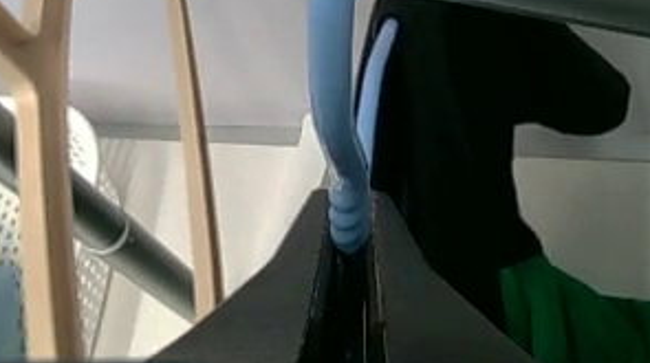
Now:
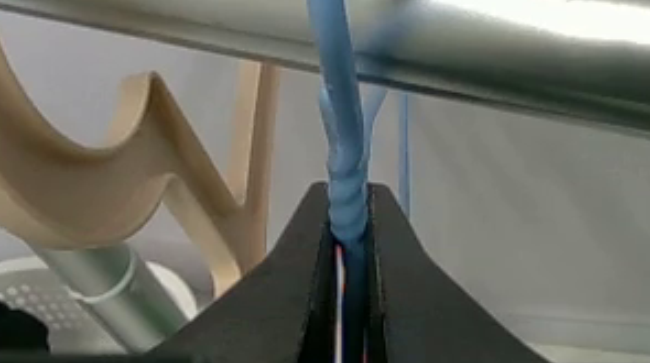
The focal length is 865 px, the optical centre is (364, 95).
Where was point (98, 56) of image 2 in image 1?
out of view
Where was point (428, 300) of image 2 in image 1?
on the gripper
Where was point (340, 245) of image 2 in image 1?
on the gripper
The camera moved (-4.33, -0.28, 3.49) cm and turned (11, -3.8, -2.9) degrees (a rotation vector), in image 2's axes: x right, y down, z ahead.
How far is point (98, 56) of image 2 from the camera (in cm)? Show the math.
In image 1: out of view, so can't triangulate
Depth by eye ≈ 49.7 cm
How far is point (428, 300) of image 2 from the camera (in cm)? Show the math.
In image 1: it moves with the camera, so can't triangulate
Depth by eye ≈ 9.3 cm
